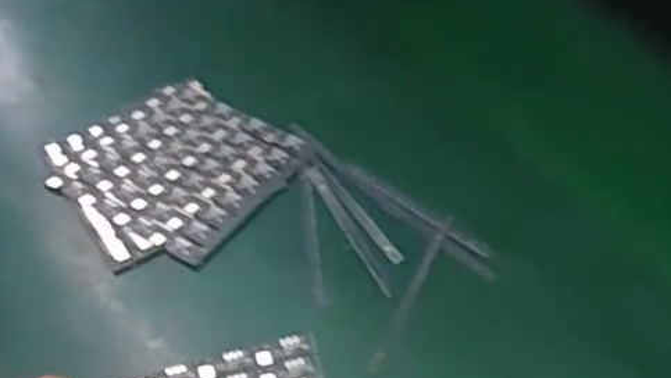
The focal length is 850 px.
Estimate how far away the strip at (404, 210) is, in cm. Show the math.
Edge pixels: (291, 128), (490, 261)
True span ≈ 12.0 cm
Apparent span = √((490 − 291)² + (261 − 128)²) = 239 px
Distance = focal length × true span / apparent span = 850 × 12.0 / 239 = 42.7 cm
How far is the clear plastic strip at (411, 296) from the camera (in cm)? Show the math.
Edge pixels: (449, 220), (371, 373)
True span ≈ 7.8 cm
Apparent span = √((449 − 371)² + (373 − 220)²) = 172 px
Distance = focal length × true span / apparent span = 850 × 7.8 / 172 = 38.5 cm
